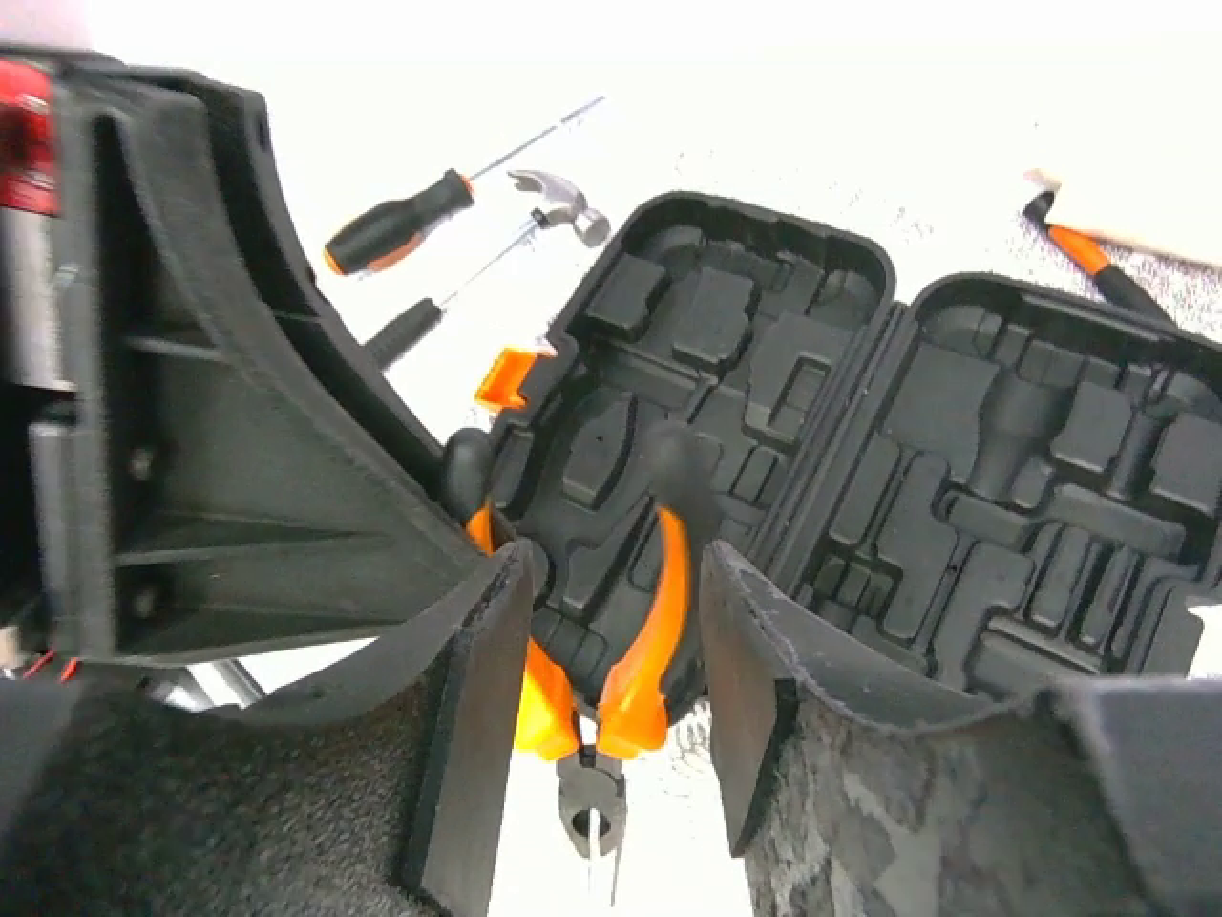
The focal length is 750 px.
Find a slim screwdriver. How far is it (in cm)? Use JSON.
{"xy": [392, 228], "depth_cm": 43.9}
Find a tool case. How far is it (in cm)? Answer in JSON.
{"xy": [974, 472], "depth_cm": 32.3}
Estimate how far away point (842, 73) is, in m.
0.431
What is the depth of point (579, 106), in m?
0.471
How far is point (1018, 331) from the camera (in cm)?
34.3
